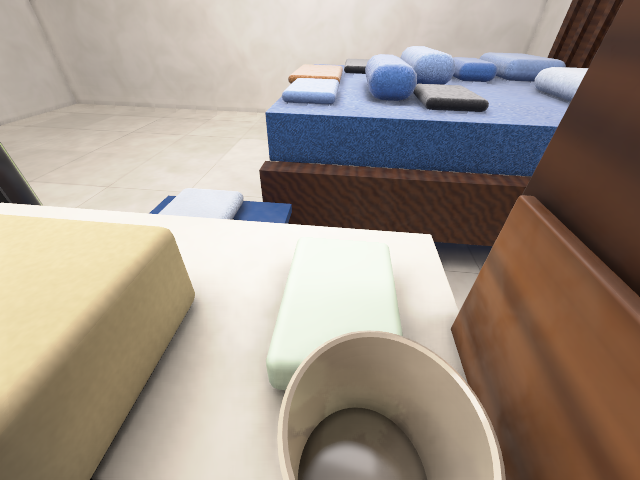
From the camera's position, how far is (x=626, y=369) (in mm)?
104

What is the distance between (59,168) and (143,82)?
2078mm

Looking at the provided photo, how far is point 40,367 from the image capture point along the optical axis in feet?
0.443

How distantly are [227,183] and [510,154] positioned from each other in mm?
1753

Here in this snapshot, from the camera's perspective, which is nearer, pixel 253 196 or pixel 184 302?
pixel 184 302

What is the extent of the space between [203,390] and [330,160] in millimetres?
1097

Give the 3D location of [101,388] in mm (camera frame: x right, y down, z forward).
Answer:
(-131, 89, 168)

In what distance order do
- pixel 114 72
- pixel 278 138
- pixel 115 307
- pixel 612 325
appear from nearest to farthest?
pixel 612 325, pixel 115 307, pixel 278 138, pixel 114 72

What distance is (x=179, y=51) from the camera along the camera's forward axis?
340.8 cm

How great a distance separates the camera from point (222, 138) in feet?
9.488

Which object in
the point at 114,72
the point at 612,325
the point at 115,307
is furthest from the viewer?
the point at 114,72

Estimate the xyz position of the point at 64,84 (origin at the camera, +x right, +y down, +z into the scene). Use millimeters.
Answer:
(-3400, -2069, 3720)

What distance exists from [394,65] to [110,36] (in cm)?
396.5

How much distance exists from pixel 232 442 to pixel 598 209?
0.822ft

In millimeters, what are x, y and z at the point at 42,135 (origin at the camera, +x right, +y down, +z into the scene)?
(-2820, -1062, 2840)

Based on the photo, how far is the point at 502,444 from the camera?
17.3 cm

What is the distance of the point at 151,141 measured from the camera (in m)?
2.773

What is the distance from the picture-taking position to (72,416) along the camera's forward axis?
0.150 metres

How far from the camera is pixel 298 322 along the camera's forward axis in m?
0.215

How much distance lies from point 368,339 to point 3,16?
5116 millimetres

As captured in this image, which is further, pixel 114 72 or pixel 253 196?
pixel 114 72

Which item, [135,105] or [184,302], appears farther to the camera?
[135,105]

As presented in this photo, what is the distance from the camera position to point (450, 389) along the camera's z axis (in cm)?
13.7
